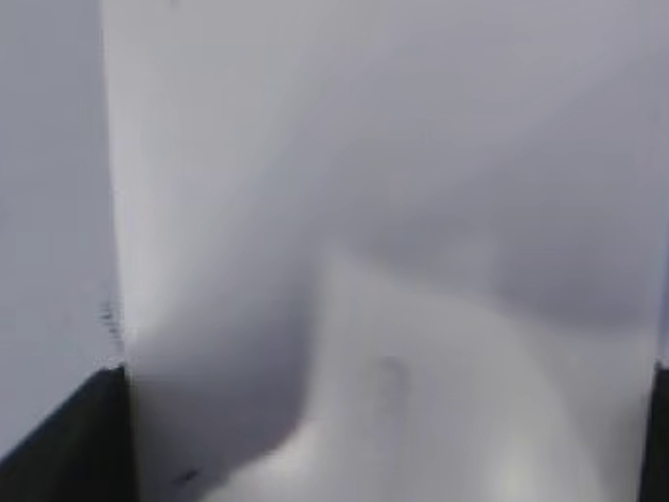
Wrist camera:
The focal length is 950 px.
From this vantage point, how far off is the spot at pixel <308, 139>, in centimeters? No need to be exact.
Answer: 10 cm
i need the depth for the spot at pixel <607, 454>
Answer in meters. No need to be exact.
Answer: 0.11 m
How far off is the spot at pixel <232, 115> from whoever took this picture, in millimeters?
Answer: 100 mm
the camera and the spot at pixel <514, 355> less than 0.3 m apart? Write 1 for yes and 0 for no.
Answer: 1
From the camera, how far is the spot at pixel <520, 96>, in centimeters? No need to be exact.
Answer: 10 cm
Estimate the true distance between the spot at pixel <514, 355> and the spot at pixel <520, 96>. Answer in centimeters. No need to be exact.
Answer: 3 cm
